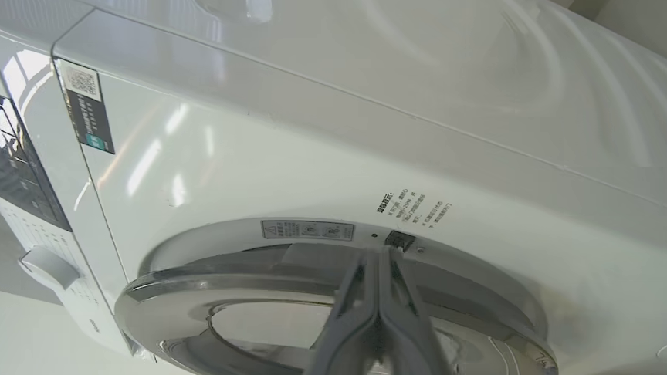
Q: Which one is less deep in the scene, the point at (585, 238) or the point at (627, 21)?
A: point at (585, 238)
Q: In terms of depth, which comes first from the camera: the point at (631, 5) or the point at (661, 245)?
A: point at (661, 245)
